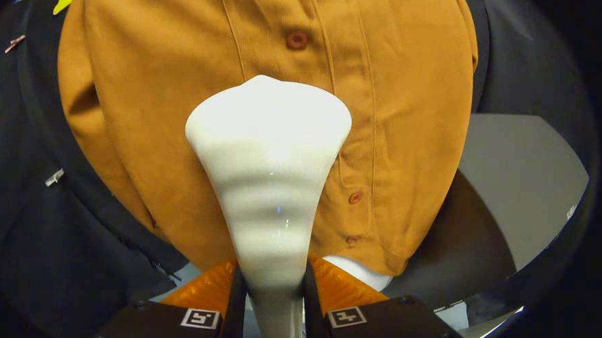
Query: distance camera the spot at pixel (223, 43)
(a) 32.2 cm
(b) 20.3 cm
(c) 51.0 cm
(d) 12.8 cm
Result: d
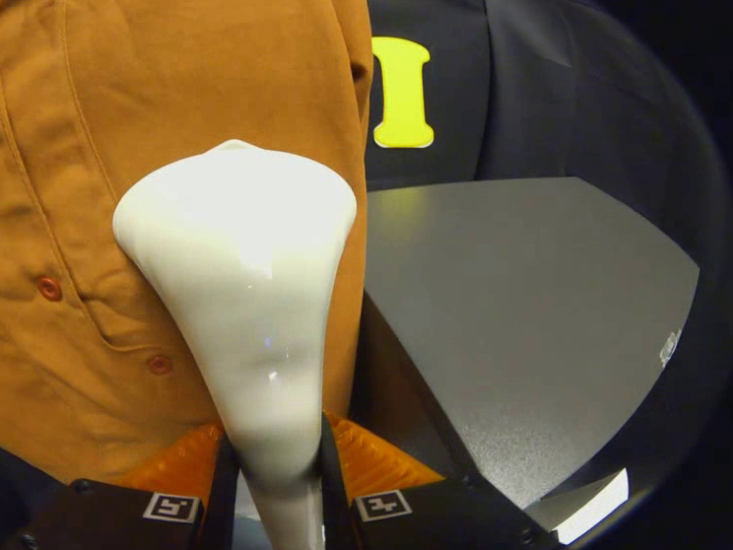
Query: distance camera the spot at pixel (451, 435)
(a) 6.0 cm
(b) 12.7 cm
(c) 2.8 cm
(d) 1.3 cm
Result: b
